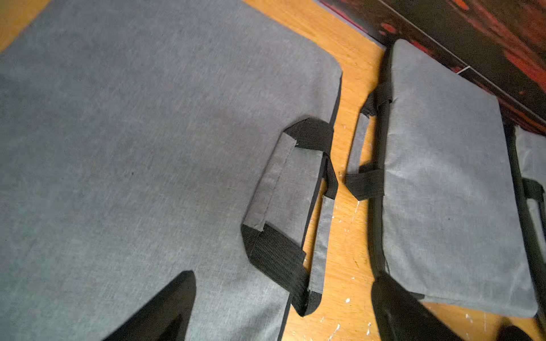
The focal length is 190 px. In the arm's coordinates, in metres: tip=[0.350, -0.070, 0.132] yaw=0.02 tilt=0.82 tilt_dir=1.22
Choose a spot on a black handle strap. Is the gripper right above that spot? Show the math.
Black handle strap: at (275, 255)
Where the gripper would land: (242, 256)
Error right in the image ≈ 0.029 m
Error up in the image ≈ 0.000 m
Image right, in the arm's axes = (cos(yaw), sin(yaw)) = (cos(0.02), sin(0.02)) = (1.000, 0.020)
Image up, in the arm's axes = (-sin(yaw), cos(yaw)) = (-0.020, 1.000)
Move = error right × image right + error up × image up = 0.029 × (1.000, 0.020) + 0.000 × (-0.020, 1.000) = (0.029, 0.001) m
New position = tip + move = (0.350, -0.070) + (0.029, 0.001) = (0.379, -0.069) m
Length of the move = √(0.029² + 0.001²) = 0.029 m
Lined up (within 0.02 m)? 0.029 ≥ 0.02, so no
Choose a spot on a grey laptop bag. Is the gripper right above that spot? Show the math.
Grey laptop bag: at (435, 182)
Where the gripper would land: (242, 256)
Error right in the image ≈ 0.276 m
Error up in the image ≈ 0.081 m
Image right, in the arm's axes = (cos(yaw), sin(yaw)) = (cos(0.02), sin(0.02)) = (1.000, 0.020)
Image up, in the arm's axes = (-sin(yaw), cos(yaw)) = (-0.020, 1.000)
Move = error right × image right + error up × image up = 0.276 × (1.000, 0.020) + 0.081 × (-0.020, 1.000) = (0.274, 0.087) m
New position = tip + move = (0.350, -0.070) + (0.274, 0.087) = (0.624, 0.017) m
Length of the move = √(0.274² + 0.087²) = 0.287 m
Lined up (within 0.02 m)? 0.287 ≥ 0.02, so no
